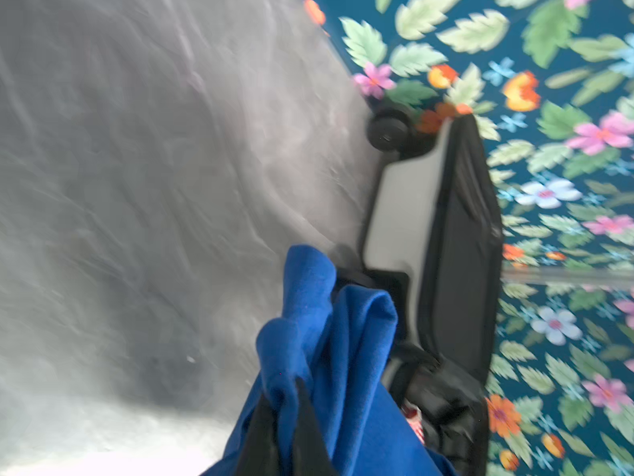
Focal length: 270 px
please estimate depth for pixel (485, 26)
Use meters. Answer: Approximately 0.354 m.
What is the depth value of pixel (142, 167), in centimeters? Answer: Close to 19.9 cm.
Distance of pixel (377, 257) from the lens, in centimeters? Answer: About 37.0 cm.
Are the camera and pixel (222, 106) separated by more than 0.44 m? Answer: nope
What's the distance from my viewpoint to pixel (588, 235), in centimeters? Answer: About 65.2 cm from the camera.
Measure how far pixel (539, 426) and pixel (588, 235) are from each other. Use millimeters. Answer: Around 441 mm, point to point.
